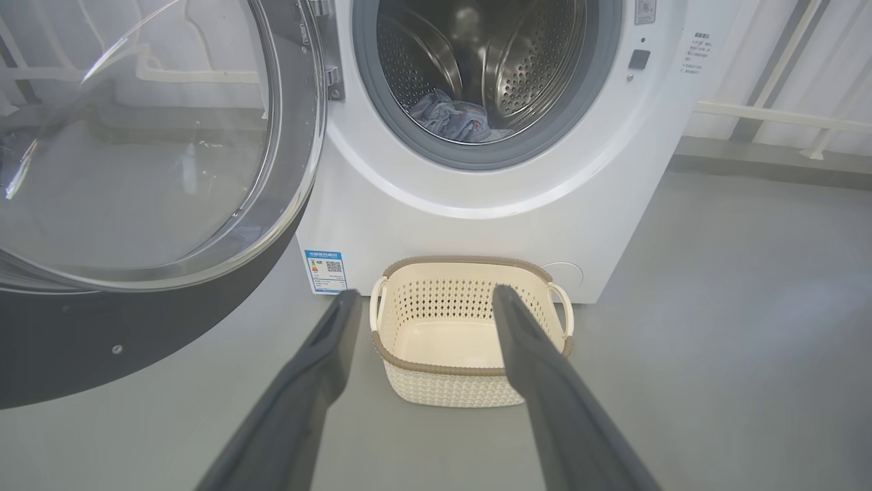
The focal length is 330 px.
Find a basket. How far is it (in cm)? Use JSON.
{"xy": [431, 314], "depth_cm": 61.9}
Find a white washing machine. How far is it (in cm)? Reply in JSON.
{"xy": [582, 70], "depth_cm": 42.4}
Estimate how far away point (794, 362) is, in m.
0.580
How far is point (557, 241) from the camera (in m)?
0.558
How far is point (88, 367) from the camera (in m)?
0.224
